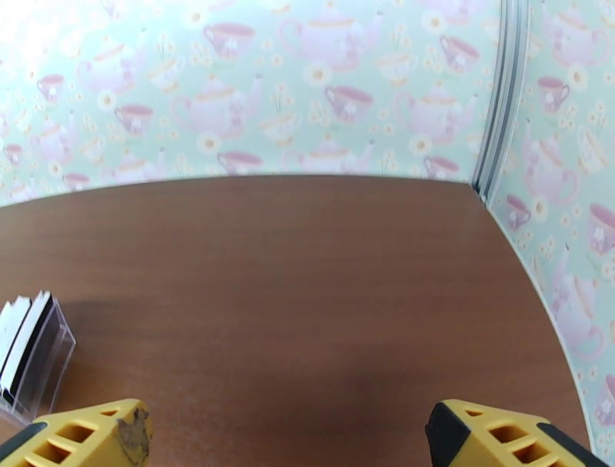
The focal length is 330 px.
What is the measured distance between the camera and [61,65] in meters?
0.323

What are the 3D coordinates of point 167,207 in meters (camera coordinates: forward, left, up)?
(0.385, 0.172, 0.059)

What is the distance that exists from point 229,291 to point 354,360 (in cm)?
12.6

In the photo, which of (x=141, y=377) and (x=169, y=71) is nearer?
(x=141, y=377)

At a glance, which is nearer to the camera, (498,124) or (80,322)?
(80,322)

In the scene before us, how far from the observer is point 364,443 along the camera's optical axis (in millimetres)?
190

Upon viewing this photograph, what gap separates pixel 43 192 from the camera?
46.7 centimetres

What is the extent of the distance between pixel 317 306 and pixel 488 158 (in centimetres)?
38.7

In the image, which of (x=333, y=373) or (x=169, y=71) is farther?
(x=169, y=71)

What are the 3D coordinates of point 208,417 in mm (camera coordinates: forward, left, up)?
(201, 66, -115)

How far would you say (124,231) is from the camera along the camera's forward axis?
35.0cm

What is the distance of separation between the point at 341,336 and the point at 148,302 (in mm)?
176

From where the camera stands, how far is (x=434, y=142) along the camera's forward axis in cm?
45.1

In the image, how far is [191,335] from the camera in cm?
25.1

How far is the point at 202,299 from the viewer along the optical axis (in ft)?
0.917

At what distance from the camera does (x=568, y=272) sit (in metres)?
0.279

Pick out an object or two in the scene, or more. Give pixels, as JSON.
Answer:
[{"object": "rack", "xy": [32, 355]}]

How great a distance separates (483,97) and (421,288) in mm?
339
